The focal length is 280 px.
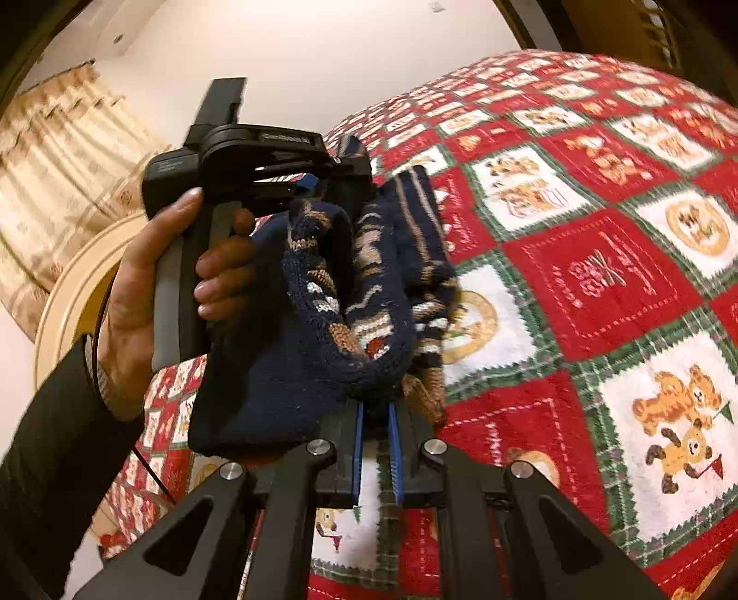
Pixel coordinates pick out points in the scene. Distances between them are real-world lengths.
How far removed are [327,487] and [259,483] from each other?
1.9 cm

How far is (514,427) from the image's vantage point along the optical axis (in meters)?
0.106

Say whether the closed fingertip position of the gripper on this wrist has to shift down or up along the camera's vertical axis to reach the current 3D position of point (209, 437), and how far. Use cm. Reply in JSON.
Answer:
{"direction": "down", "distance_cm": 5.4}

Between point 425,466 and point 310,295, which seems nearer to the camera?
point 425,466

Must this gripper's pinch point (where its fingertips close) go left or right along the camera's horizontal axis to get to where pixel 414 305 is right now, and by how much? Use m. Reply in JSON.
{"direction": "right", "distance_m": 0.024}

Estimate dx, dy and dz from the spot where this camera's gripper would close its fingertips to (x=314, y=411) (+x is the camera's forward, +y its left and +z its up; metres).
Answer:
(0.007, 0.030, -0.011)

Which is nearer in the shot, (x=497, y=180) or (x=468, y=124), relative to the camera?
(x=497, y=180)

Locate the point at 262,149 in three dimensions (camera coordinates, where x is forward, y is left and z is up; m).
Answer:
(0.135, 0.064, 0.098)

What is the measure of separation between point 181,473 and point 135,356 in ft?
0.631

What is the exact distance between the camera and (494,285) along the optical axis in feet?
0.514

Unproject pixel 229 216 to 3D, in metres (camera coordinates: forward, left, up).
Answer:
(0.161, 0.094, 0.066)

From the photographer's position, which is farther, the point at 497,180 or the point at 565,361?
the point at 497,180

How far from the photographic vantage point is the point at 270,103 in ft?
4.703

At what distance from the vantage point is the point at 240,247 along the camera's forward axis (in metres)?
0.164

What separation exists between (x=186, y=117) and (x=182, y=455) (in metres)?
2.225

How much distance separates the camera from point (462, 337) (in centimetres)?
14.9

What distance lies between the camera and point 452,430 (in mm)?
121

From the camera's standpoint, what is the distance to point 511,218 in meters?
0.185

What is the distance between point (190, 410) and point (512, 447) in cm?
37.1

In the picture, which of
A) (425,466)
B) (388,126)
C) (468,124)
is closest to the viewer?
(425,466)

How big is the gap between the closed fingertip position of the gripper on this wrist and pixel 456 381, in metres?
0.042

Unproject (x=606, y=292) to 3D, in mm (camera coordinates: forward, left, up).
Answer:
(109, -122, 13)

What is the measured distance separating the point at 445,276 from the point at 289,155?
4.93 inches

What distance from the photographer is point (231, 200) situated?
0.166 m

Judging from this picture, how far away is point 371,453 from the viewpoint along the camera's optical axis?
13.4 cm

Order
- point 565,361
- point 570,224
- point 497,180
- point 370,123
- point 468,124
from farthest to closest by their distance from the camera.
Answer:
point 370,123 > point 468,124 > point 497,180 > point 570,224 > point 565,361
